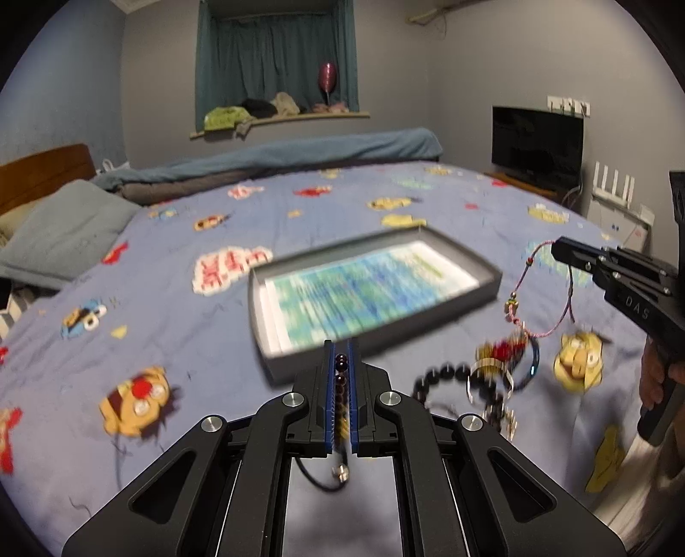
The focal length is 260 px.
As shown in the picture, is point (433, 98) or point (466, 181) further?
point (433, 98)

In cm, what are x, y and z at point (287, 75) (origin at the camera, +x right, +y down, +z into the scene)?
(-59.3, -222.6, 213.5)

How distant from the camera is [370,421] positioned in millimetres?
69

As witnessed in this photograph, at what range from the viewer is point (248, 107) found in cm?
188.1

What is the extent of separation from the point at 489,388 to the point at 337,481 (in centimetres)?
14.7

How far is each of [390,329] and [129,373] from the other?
314 millimetres

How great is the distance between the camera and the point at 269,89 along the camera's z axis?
2.131 meters

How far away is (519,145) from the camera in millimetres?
1237

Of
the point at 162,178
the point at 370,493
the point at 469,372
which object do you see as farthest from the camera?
the point at 162,178

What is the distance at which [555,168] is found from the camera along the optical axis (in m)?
1.044

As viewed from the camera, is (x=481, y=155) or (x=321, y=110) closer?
(x=481, y=155)

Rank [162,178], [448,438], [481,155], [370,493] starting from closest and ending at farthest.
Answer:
1. [448,438]
2. [370,493]
3. [162,178]
4. [481,155]

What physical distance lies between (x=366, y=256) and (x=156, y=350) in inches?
13.36

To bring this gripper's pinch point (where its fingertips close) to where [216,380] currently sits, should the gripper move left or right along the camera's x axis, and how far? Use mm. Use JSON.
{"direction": "left", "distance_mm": 129}

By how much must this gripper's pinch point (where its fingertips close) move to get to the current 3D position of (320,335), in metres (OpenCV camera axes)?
(-0.024, 0.023, 0.156)

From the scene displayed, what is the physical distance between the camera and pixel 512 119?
1.197m

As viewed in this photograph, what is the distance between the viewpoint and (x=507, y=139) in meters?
1.314

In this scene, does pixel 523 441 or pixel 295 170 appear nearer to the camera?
pixel 523 441

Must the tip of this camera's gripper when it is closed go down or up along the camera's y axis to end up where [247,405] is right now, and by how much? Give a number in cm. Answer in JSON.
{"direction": "down", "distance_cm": 7.6}

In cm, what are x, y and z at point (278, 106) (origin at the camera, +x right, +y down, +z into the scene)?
(-59.9, -163.9, 200.9)

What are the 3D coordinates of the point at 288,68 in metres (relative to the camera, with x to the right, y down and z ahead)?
(-0.576, -2.300, 2.099)

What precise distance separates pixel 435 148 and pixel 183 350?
55.97 inches

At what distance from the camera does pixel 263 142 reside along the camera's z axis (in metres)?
1.986

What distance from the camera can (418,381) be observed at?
0.698ft

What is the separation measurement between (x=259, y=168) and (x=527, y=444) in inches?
49.43

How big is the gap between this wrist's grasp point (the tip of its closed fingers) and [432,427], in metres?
0.075

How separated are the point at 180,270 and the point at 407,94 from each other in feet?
8.640
